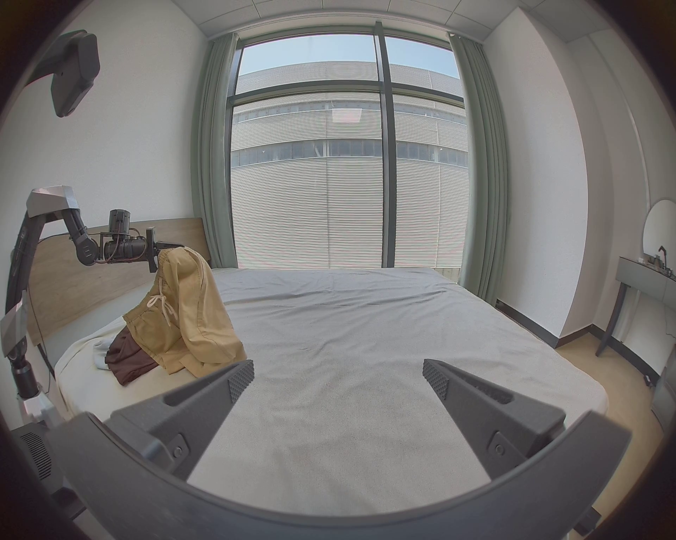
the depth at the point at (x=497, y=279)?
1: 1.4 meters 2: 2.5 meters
1
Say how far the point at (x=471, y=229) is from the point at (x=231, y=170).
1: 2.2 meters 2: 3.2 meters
1
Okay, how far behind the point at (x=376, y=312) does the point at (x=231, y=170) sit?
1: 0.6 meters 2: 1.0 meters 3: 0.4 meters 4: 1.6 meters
1
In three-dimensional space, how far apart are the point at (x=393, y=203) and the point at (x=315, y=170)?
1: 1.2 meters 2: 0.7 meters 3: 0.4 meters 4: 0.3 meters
2
